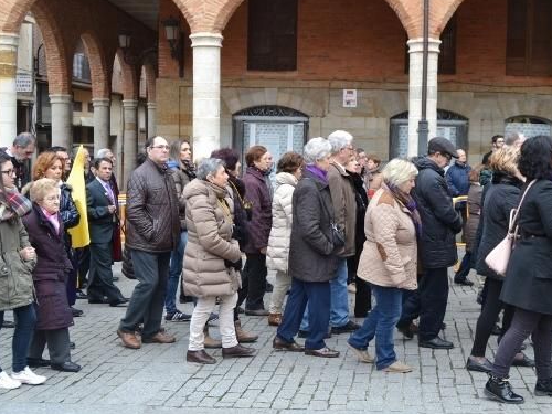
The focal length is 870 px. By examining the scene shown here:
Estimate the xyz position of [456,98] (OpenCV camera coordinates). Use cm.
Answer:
(402, -241, 1944)

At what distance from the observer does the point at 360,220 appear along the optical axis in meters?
9.04

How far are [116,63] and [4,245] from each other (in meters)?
34.8

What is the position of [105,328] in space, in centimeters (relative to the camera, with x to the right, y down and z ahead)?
(-175, 125, 899)

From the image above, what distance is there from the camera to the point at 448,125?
1962cm

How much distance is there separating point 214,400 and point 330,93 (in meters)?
13.8

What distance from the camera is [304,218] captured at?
724cm

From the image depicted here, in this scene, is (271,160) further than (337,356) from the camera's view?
Yes

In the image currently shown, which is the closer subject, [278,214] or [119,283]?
[278,214]

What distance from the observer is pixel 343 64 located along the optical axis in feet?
64.0

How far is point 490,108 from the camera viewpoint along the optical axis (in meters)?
19.4

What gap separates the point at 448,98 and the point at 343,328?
464 inches

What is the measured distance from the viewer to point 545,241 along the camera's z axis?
6.09 m

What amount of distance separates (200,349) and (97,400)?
1.30 metres

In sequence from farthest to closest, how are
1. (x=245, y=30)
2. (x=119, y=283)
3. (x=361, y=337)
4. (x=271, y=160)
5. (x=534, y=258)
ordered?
(x=245, y=30) → (x=119, y=283) → (x=271, y=160) → (x=361, y=337) → (x=534, y=258)

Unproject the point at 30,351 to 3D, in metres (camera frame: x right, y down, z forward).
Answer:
(-2.06, 1.21, 7.33)

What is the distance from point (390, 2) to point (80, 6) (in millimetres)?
9607

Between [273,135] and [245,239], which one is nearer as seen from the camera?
[245,239]

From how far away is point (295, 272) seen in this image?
741cm

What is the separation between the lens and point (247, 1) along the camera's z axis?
19.5 m

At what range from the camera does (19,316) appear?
6.68m

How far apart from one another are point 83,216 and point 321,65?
36.3 ft

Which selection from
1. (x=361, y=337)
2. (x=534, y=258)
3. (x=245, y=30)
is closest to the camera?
(x=534, y=258)
